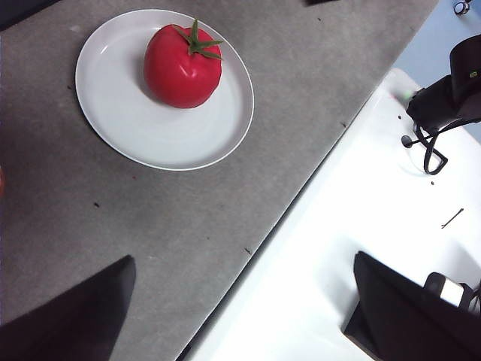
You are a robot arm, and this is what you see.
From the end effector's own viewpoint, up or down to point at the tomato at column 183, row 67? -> up
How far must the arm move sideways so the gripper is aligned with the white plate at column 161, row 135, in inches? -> left: 3.6 inches
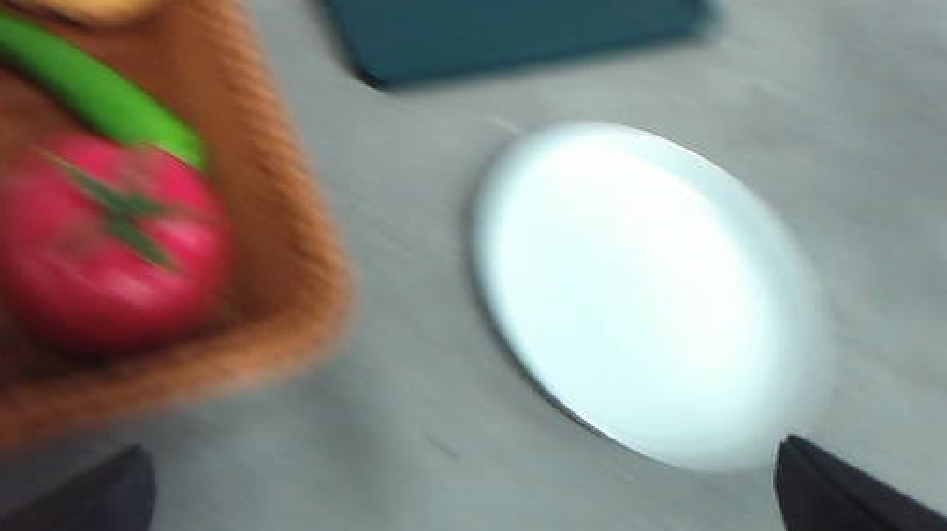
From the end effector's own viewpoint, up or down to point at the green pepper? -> up
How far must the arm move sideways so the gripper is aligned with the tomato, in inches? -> left: 4.9 inches
